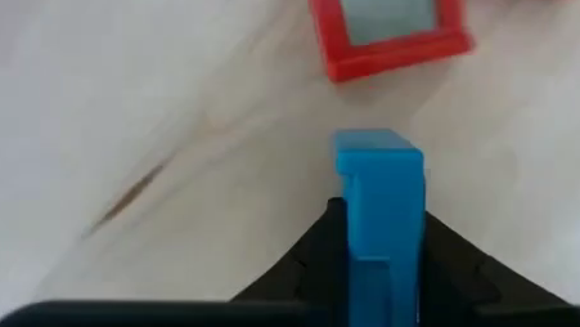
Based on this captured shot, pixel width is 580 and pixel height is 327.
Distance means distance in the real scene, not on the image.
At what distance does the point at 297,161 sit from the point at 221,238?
31mm

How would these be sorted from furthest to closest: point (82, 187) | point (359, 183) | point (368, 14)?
point (82, 187), point (368, 14), point (359, 183)

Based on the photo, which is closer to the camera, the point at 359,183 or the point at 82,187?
the point at 359,183

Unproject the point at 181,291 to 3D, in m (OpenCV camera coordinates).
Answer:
(-0.031, 0.037, 0.125)

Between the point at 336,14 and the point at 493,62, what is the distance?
4.7 centimetres

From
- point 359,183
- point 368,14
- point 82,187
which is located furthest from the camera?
point 82,187

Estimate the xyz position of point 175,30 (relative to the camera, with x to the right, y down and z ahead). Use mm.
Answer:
(-29, -34, 109)

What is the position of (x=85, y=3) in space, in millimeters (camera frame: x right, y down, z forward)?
(-51, -41, 109)

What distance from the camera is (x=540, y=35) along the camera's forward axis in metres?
0.106

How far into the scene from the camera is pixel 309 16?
0.352ft

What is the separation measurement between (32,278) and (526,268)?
144mm

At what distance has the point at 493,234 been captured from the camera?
0.119 metres

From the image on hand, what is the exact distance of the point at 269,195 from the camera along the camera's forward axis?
0.118 meters

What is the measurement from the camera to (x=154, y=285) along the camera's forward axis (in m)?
0.125

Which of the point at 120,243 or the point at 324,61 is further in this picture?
the point at 120,243

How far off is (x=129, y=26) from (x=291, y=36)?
41mm

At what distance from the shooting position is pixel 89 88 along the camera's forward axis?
0.113 metres

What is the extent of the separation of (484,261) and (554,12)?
0.257ft

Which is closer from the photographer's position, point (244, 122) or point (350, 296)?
point (350, 296)

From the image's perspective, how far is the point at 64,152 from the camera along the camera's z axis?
4.61 inches

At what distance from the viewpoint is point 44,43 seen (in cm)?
11.1

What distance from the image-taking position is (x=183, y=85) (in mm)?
112
